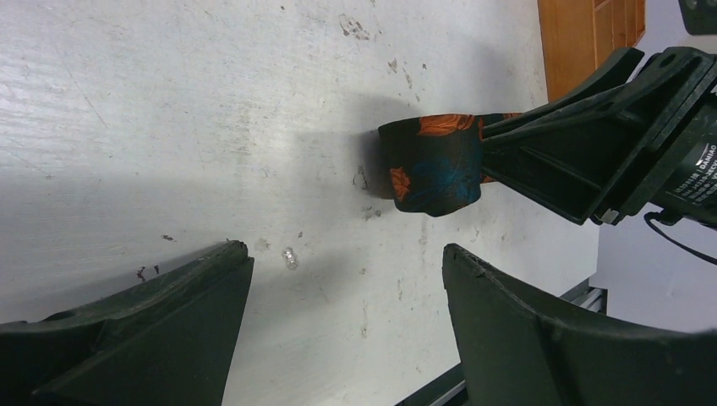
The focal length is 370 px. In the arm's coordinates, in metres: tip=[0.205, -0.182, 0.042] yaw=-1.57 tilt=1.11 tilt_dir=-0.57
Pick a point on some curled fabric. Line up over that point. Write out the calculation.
Curled fabric: pixel (431, 148)
Spot straight below the gripper: (293, 241)
Error right in the image ≈ 0.045 m
Error up in the image ≈ 0.044 m
Image right, in the arm's axes = (cos(yaw), sin(yaw)) = (cos(-1.57), sin(-1.57)) = (0.001, -1.000)
Image up, in the arm's axes = (-sin(yaw), cos(yaw)) = (1.000, 0.001)
Move = error right × image right + error up × image up = 0.045 × (0.001, -1.000) + 0.044 × (1.000, 0.001) = (0.044, -0.045) m
Target = tip + move = (0.205, -0.182) + (0.044, -0.045) = (0.249, -0.227) m
Length of the move = √(0.044² + (-0.045)²) = 0.063 m
Lined up before moving (within 0.02 m)? 0.063 ≥ 0.02, so no
